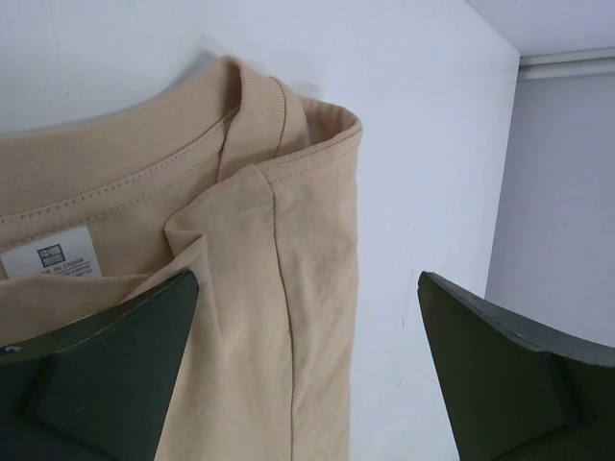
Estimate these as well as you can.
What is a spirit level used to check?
A spirit level is used to check whether a surface is perfectly horizontal or vertical.
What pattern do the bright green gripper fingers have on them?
The gripper fingers are not bright green but black, and they look plain.
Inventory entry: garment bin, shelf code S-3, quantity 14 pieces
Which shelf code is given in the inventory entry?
S-3
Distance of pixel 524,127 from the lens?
517 mm
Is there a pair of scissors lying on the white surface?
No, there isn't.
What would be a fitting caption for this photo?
A beige garment lies on a white surface between two dark gripper fingers.
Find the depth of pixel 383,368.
311 mm
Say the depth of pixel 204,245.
146 mm
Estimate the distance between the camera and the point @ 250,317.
174 mm
